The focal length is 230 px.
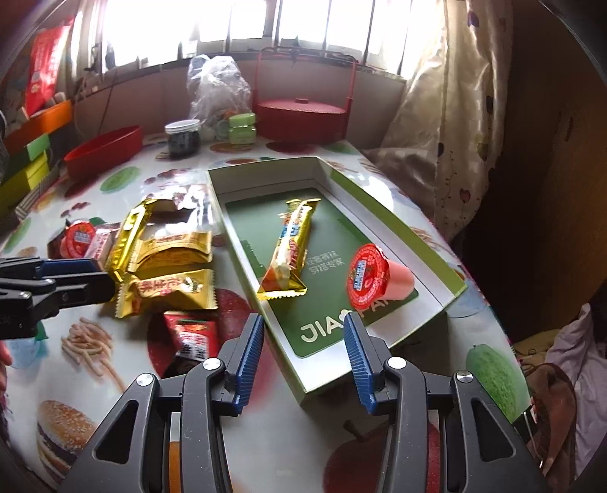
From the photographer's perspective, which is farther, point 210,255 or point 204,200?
point 204,200

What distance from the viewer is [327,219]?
0.25m

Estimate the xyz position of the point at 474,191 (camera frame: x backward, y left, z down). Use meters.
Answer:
(-0.506, -0.483, -0.187)

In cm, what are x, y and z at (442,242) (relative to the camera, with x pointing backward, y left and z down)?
(-24.1, -16.6, -1.8)

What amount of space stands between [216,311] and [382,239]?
0.553 ft

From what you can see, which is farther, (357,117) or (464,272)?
(357,117)

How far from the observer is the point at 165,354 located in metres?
0.13

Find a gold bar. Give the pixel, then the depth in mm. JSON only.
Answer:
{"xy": [290, 247], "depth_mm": 174}

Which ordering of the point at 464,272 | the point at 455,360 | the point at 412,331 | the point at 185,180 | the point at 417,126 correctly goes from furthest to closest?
the point at 417,126 > the point at 185,180 > the point at 464,272 > the point at 455,360 > the point at 412,331

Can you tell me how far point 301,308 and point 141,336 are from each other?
0.399 feet

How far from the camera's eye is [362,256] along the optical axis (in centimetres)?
16.9

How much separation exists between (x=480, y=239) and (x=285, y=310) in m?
0.81

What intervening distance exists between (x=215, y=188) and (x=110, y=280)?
0.565ft

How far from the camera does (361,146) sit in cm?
69.8

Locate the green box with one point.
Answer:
(451, 292)

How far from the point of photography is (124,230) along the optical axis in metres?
0.17

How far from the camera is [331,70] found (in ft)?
1.70

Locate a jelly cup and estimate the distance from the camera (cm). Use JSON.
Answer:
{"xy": [374, 280], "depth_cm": 15.1}

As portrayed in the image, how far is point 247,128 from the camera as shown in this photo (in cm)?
38.1

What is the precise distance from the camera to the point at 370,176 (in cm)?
34.7
